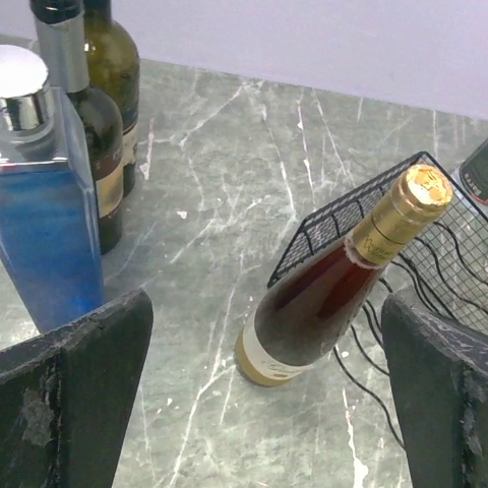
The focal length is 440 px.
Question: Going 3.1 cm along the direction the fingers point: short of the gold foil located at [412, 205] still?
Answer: yes

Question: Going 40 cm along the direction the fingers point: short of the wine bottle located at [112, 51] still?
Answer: no

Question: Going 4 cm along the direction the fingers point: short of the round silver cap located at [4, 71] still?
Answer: yes

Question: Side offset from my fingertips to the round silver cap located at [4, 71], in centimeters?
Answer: 11.8 to the left

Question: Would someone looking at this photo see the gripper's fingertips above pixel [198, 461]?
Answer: yes

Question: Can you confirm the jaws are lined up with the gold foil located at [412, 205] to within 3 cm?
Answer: no

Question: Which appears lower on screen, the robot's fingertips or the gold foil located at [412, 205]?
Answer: the robot's fingertips

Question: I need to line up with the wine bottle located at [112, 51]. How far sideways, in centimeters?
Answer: 13.9 to the left

